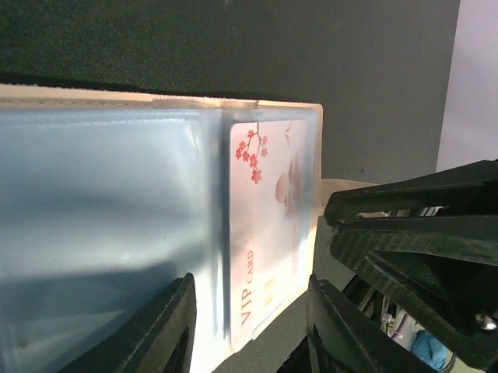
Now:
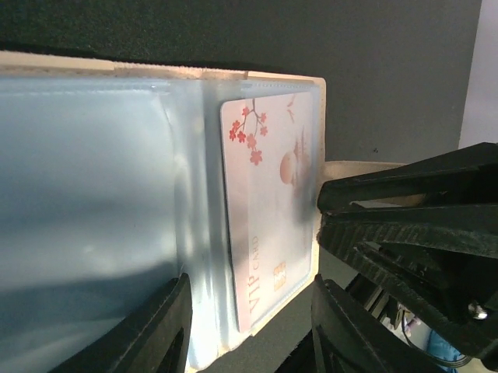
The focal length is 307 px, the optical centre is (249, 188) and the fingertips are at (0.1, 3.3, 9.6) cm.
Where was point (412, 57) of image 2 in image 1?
[395, 85]
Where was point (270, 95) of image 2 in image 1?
[272, 121]
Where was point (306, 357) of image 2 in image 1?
[299, 365]
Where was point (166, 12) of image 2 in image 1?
[190, 51]
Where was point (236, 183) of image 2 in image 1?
[238, 198]
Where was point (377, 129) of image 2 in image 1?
[364, 151]
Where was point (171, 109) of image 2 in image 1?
[199, 135]
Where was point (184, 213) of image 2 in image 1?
[198, 222]
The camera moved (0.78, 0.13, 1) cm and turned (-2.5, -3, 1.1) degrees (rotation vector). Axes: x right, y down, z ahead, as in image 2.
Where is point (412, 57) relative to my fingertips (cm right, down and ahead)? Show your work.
In image 1: (395, 85)
Lens distortion: small
Corrected for the turn = (395, 85) rotated by (2.5, 3, -1.1) degrees = (416, 64)
Disparity in y = 64 - 57 = 7 px, too small to triangulate
Estimated depth ≈ 23.7 cm
Right of the camera ≈ 12.7 cm
Down from the camera ≈ -10.3 cm
From the fingertips = (right, down, depth) - fingertips = (12.7, -10.3, 23.7) - (0.1, 3.3, 9.6) = (12.6, -13.6, 14.1) cm
If I closed now, would that point be between the fingertips? no
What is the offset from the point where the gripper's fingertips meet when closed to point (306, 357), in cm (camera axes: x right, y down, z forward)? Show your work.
In image 1: (299, 365)
Lens distortion: small, but the point shifts too little to triangulate reliably
Estimated depth ≈ 18.5 cm
Right of the camera = (x - centre x) × depth / focal length = (306 - 249) × 18.5 / 307 = 3.4 cm
Down from the camera = (y - centre y) × depth / focal length = (357 - 188) × 18.5 / 307 = 10.2 cm
From the fingertips = (right, down, depth) - fingertips = (3.4, 10.2, 18.5) - (0.1, 3.3, 9.6) = (3.3, 6.9, 8.9) cm
If I closed now, would that point be between the fingertips? no
